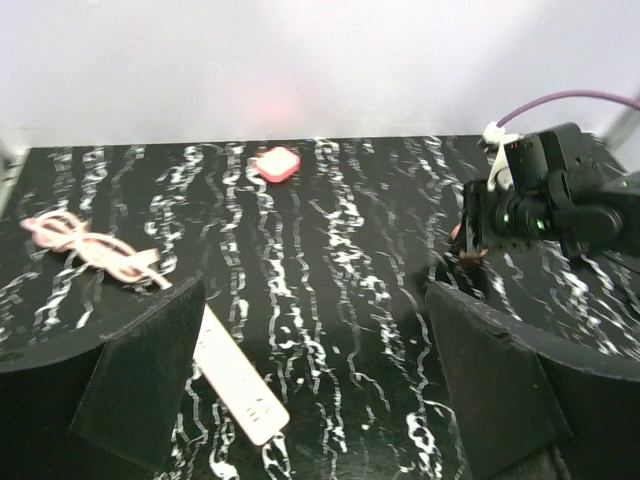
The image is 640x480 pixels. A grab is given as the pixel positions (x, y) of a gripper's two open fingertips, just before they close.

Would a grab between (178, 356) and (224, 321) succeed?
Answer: No

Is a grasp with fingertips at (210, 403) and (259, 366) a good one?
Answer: Yes

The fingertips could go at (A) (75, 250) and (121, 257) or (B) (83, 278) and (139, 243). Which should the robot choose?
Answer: B

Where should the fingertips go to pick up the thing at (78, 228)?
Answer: [[81, 272], [114, 236]]

